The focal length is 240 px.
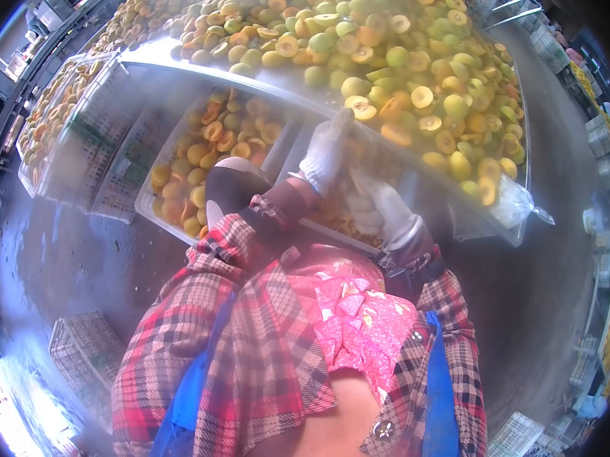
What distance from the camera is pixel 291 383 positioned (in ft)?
0.485

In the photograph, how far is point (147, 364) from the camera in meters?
0.123

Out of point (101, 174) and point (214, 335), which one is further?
point (101, 174)

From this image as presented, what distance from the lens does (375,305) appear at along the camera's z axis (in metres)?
0.283

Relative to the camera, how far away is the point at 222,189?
1.417 feet

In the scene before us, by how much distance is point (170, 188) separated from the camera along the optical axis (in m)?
0.639

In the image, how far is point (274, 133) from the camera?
652 mm

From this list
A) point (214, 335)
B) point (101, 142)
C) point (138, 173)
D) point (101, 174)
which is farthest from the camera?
point (138, 173)

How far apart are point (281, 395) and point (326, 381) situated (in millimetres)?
40

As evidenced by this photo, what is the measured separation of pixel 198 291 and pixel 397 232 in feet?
0.982

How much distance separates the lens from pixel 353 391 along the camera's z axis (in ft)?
0.541

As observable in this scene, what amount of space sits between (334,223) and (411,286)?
0.398 m

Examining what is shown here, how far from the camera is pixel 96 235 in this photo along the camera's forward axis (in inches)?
34.34

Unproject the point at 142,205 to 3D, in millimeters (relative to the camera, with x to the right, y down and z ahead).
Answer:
(-521, -78, 616)

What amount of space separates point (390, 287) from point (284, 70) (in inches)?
22.56

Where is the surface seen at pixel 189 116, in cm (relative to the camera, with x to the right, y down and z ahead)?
(-38.3, -38.1, 65.2)

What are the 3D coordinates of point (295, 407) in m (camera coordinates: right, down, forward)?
(-0.005, 0.129, 0.133)

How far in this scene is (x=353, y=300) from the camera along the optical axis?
0.279 m

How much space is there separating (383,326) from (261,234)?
0.208 metres

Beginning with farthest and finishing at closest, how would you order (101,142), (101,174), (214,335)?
1. (101,174)
2. (101,142)
3. (214,335)

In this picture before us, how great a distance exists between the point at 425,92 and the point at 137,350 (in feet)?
2.199

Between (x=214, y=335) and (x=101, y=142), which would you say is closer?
(x=214, y=335)
